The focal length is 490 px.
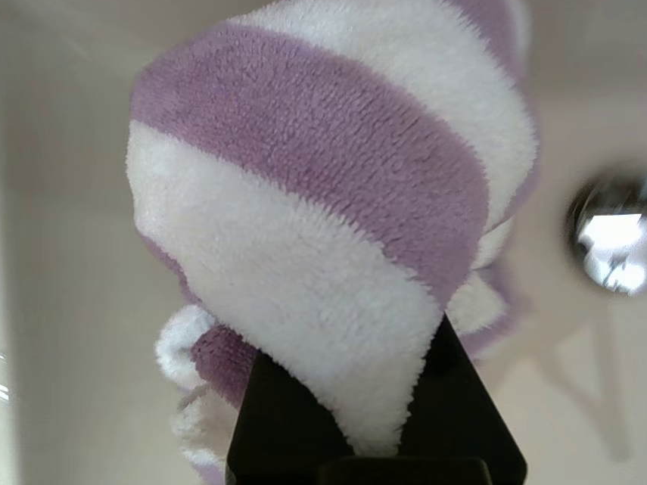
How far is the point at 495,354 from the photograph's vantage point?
28.1 centimetres

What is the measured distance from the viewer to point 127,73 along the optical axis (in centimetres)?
25.5

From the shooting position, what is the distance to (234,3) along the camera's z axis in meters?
0.235

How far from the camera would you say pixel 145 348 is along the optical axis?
0.244 m

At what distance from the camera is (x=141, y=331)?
242 millimetres

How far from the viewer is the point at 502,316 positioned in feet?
0.922

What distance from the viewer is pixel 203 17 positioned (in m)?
0.239

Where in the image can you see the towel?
(312, 198)
